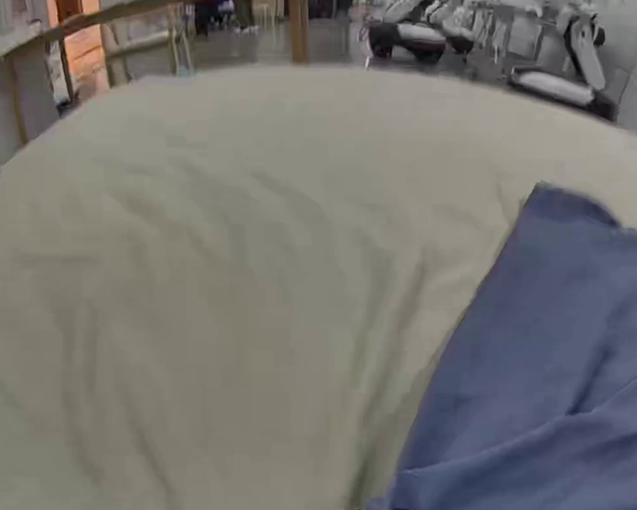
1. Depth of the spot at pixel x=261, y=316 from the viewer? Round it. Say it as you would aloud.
nine inches
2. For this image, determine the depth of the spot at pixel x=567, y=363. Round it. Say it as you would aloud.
seven inches
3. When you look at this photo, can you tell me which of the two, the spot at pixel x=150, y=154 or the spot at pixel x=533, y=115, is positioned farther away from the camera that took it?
the spot at pixel x=533, y=115
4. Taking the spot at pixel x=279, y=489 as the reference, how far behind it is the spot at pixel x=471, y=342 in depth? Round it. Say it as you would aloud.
two inches
